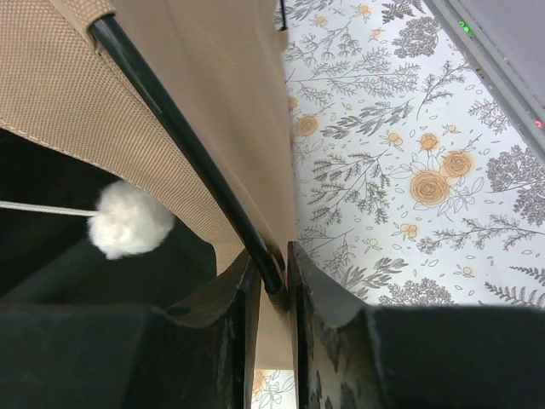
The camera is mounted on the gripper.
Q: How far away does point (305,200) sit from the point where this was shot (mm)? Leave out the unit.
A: 386
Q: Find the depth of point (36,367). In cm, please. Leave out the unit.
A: 3.0
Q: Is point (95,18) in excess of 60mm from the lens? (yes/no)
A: yes
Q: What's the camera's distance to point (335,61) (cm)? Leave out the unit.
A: 42.9
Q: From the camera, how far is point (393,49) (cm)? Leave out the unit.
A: 41.6
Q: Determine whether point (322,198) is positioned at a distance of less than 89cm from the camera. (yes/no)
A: yes
